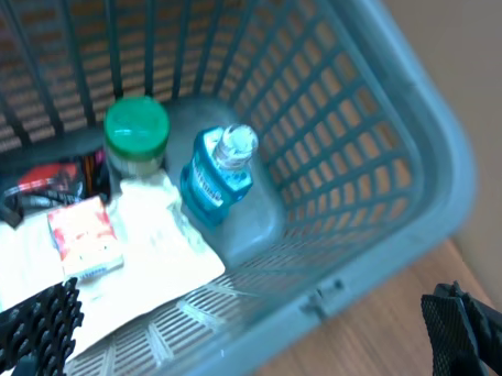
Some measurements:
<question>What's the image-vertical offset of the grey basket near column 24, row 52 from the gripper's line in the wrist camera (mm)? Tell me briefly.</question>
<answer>Move 38 mm up.</answer>
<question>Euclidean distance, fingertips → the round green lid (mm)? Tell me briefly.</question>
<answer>It measures 309 mm.</answer>
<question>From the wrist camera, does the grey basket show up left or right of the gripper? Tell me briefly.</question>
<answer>Going by the photo, left.</answer>
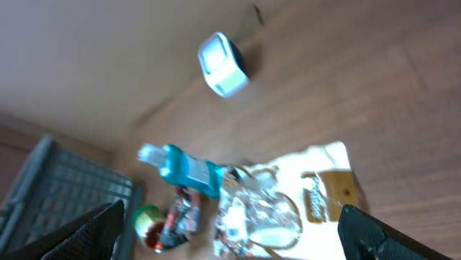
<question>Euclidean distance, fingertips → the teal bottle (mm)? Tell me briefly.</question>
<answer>It measures 332 mm.</answer>
